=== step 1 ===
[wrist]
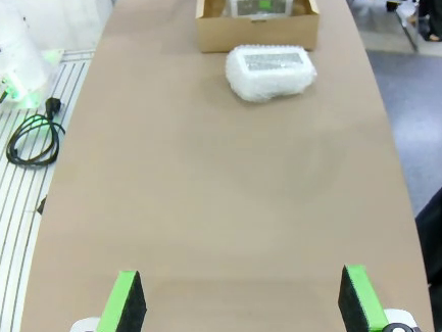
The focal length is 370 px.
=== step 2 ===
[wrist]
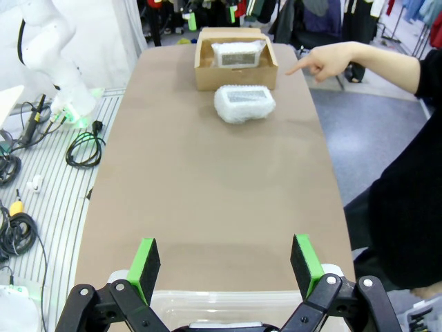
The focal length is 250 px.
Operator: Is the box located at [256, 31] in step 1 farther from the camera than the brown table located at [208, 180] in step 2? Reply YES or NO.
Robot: YES
